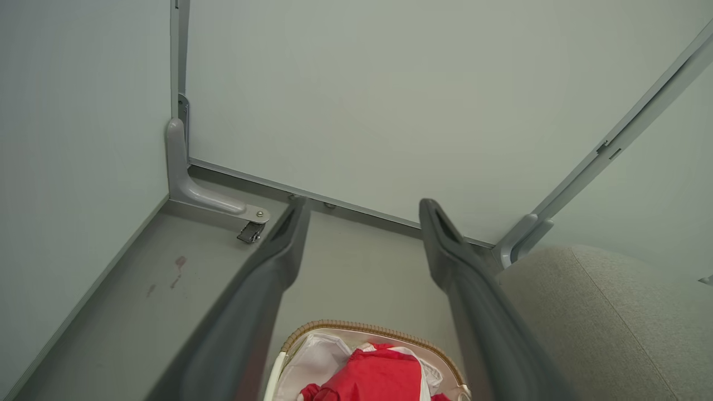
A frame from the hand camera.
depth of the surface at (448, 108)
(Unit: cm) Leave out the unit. 59.0
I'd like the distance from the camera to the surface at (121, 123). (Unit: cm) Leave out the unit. 34.2
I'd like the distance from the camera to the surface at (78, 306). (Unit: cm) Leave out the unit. 35.2
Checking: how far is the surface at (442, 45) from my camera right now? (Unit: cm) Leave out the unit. 51.3
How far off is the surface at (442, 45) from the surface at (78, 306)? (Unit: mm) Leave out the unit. 726
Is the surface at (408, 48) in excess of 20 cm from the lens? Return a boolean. True
